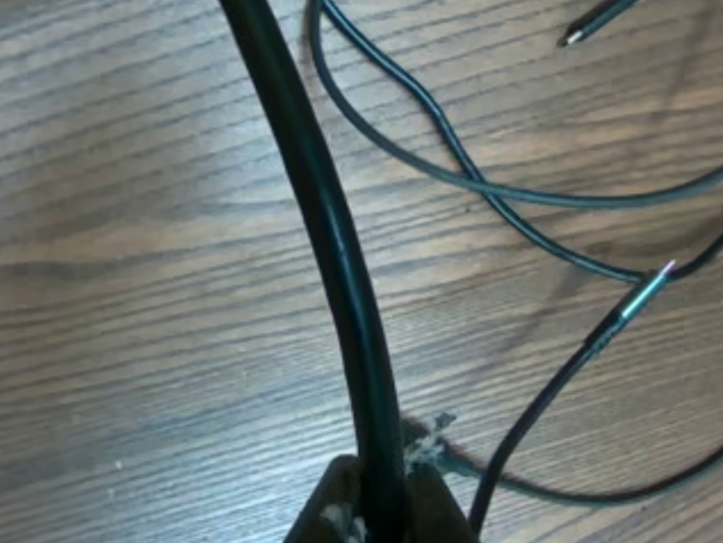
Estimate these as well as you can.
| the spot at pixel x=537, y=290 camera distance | 11.7in. |
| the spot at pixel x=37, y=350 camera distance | 10.1in. |
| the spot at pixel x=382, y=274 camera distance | 11.1in. |
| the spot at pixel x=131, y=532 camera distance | 10.9in. |
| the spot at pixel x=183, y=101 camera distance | 10.0in. |
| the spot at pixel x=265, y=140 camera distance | 10.3in. |
